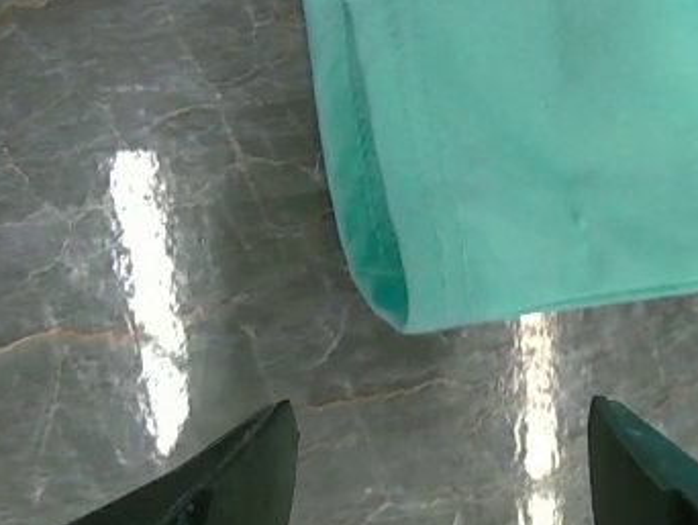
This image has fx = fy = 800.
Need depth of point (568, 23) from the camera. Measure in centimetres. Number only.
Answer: 18.4
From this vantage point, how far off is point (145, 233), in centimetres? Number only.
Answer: 19.0
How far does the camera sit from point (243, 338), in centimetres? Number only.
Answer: 19.5
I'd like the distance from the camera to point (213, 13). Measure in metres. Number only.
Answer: 0.183
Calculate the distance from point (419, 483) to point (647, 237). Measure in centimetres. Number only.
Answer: 8.5
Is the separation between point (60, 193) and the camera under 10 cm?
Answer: no
